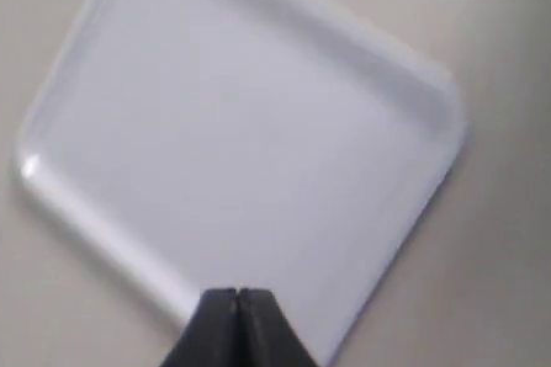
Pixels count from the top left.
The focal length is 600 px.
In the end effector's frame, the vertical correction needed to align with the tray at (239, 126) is 0.037 metres down.
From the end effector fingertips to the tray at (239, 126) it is 0.278 metres.
